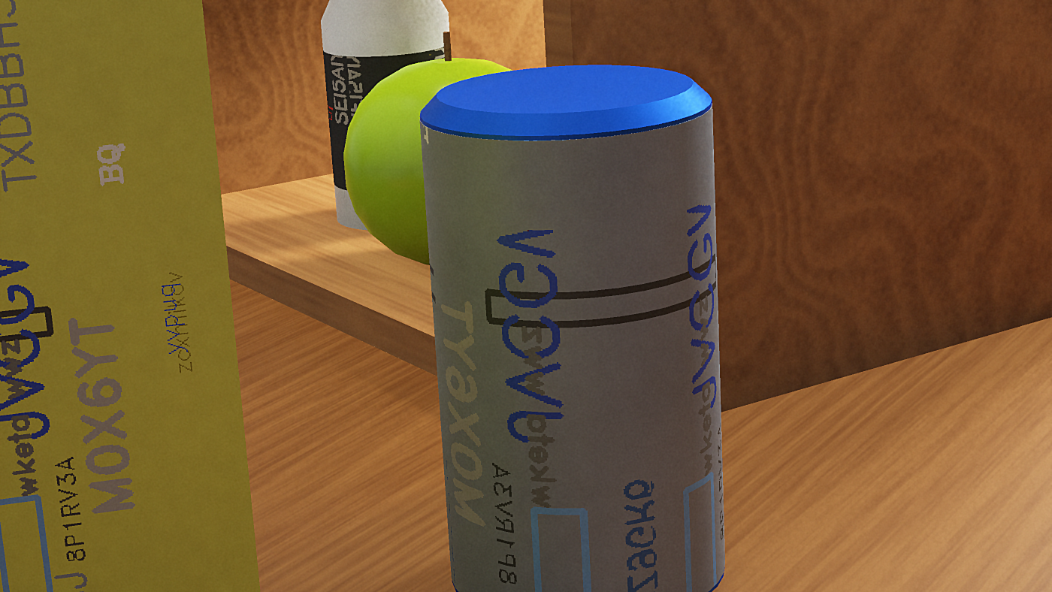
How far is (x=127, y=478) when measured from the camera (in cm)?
39.0

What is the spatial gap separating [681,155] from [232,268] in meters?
0.366

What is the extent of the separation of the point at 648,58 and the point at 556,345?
147mm

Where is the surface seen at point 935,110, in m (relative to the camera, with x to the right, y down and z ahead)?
(0.127, -0.057, 0.622)

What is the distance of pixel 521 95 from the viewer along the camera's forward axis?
0.447 m

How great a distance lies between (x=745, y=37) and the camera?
57.5 centimetres

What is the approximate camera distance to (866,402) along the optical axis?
1.972 ft

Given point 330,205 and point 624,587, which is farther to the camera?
point 330,205

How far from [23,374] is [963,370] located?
1.103ft

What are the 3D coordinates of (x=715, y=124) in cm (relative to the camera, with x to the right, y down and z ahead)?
(5.4, -4.9, 57.6)

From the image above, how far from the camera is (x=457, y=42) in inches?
35.58

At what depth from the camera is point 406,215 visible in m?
0.691

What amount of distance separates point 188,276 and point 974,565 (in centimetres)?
21.3

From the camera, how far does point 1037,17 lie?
63.8 cm

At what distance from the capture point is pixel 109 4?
1.201ft

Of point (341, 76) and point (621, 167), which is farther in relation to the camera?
point (341, 76)

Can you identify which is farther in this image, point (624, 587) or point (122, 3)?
point (624, 587)

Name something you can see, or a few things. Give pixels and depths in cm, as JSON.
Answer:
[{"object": "can", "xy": [576, 329], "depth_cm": 43.4}]
